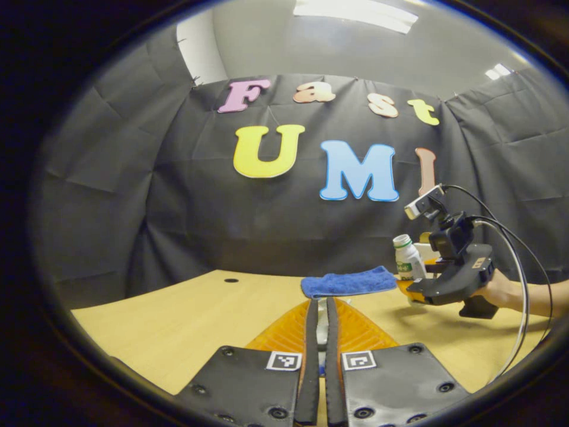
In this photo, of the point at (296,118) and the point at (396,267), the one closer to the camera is the point at (396,267).
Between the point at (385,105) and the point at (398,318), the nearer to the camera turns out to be the point at (398,318).
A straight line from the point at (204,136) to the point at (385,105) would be 1.056 m long.
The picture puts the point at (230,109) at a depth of 0.910 m.
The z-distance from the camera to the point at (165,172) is 0.809 m.
